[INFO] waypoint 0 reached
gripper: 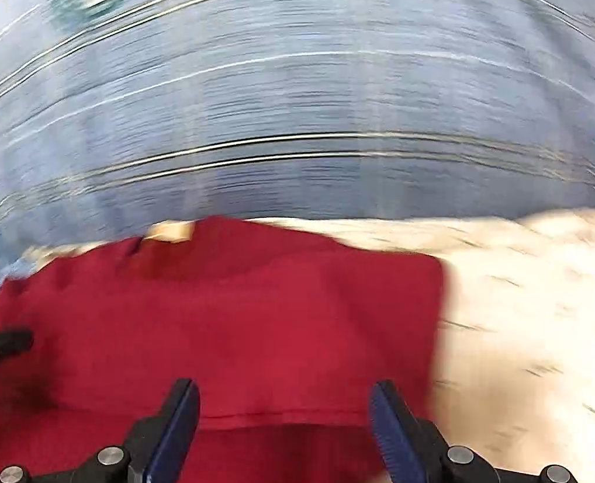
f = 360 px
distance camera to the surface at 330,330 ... 19 centimeters
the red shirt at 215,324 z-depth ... 21 centimeters
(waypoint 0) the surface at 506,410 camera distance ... 15 centimeters
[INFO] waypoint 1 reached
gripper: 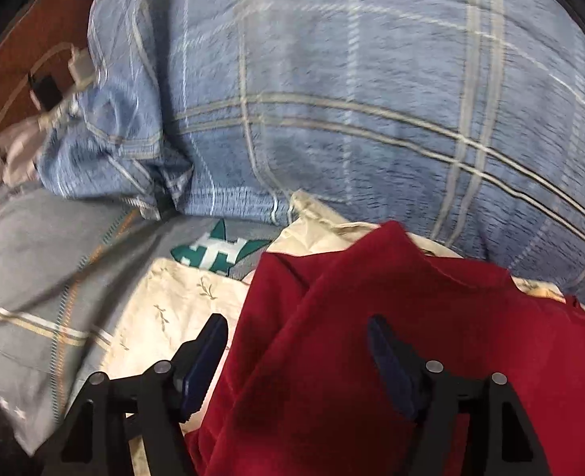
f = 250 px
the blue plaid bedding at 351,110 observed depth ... 13 centimeters
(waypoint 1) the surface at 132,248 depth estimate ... 22 centimeters
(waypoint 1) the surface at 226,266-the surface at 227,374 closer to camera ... the surface at 227,374
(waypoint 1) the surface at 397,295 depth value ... 13 centimeters
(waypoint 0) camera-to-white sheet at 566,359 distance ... 16 centimeters
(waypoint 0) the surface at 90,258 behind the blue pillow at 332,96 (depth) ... 6 centimeters
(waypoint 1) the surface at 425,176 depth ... 13 centimeters
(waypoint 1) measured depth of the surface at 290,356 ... 11 centimeters
